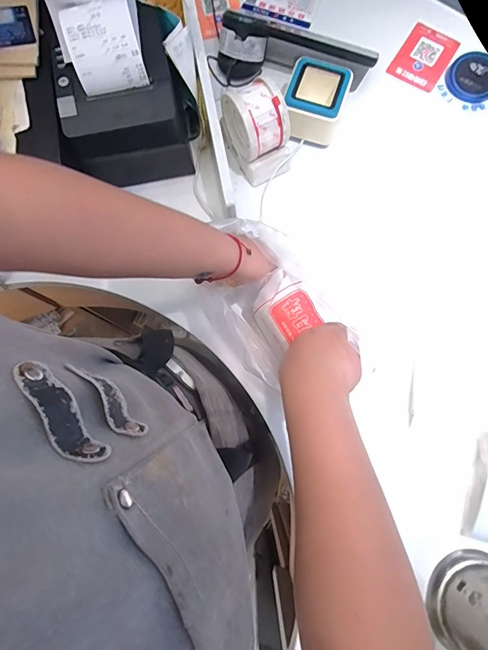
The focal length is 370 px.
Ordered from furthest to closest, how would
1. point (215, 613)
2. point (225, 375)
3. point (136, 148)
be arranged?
point (225, 375) > point (136, 148) > point (215, 613)

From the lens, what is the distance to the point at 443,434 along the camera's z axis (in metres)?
0.522

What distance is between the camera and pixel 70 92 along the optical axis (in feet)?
1.508

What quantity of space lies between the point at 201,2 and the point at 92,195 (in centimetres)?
57.6

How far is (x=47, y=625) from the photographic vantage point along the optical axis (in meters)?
0.117

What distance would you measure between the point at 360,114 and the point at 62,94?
16.60 inches

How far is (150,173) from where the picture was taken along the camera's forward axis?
0.534 metres

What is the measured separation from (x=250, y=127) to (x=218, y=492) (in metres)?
0.434

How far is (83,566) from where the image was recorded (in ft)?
0.449

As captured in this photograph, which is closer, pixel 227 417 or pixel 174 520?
pixel 174 520

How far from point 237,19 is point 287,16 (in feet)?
0.403

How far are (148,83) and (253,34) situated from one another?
0.658 feet

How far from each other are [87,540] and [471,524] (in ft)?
1.597

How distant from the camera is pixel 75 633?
121mm

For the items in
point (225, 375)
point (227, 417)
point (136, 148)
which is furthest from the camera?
point (225, 375)

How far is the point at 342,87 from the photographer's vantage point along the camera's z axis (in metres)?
0.512

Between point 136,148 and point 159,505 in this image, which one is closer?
point 159,505

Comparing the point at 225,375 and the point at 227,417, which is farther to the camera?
the point at 225,375

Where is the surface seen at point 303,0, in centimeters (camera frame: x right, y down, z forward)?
(9.9, -54.2, 61.7)

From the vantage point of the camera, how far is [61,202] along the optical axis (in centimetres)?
24.1

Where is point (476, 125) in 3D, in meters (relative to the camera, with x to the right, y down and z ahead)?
(0.356, -0.306, 0.566)

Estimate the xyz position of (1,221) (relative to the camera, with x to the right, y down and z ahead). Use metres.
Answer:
(-0.146, -0.062, 0.223)

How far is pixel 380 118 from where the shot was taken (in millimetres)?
575
